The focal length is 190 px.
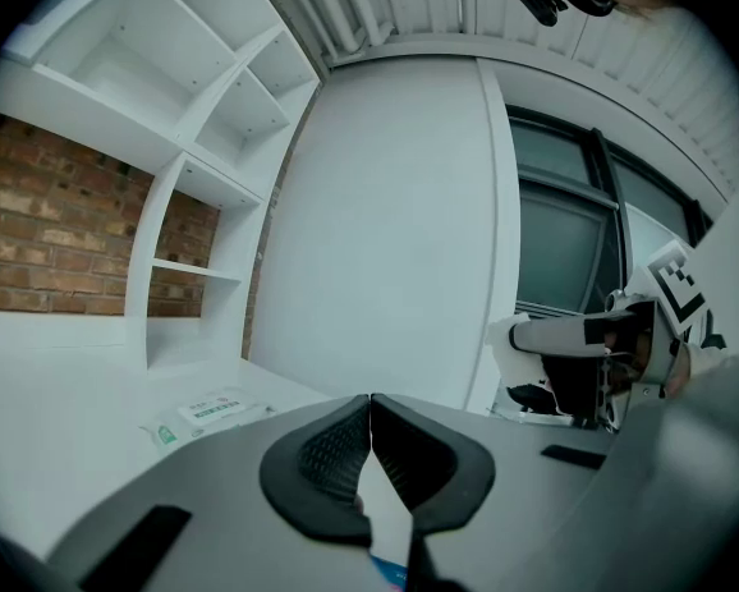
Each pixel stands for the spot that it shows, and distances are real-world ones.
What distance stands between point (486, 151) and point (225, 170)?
0.99 meters

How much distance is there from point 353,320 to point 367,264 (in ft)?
0.77

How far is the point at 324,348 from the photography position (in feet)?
2.59

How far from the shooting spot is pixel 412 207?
2.442ft

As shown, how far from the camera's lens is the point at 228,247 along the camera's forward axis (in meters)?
0.54

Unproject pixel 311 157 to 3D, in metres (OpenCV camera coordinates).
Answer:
(-0.309, -0.753, 0.904)

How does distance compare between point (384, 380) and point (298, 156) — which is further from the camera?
point (298, 156)

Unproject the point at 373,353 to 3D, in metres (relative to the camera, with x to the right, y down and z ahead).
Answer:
(0.018, 0.225, 0.734)

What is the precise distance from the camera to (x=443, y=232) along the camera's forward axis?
2.319 ft

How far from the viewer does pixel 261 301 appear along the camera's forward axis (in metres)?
0.90

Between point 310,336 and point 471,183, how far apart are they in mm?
944

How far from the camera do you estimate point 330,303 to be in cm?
79.8

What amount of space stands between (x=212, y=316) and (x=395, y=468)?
2.316 ft

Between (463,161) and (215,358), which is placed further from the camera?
(463,161)

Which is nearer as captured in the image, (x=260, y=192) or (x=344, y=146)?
(x=260, y=192)

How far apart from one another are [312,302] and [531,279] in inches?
45.55

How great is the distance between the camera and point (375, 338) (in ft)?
2.42

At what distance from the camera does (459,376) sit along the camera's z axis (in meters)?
0.65

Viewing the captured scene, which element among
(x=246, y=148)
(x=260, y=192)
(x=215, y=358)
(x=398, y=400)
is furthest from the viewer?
(x=246, y=148)

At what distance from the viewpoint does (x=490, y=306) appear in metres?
0.63

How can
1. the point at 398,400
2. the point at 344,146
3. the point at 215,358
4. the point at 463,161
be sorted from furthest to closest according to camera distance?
the point at 344,146 > the point at 463,161 > the point at 215,358 > the point at 398,400

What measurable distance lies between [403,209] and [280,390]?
0.76 metres

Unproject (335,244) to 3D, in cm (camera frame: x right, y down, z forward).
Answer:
(-14.5, -22.2, 81.5)
